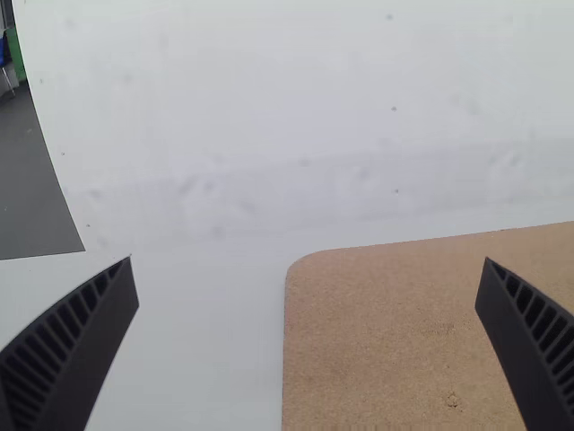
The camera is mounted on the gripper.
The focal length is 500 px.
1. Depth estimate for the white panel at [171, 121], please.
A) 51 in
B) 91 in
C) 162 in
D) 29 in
D) 29 in
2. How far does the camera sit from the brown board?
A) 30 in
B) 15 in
B) 15 in
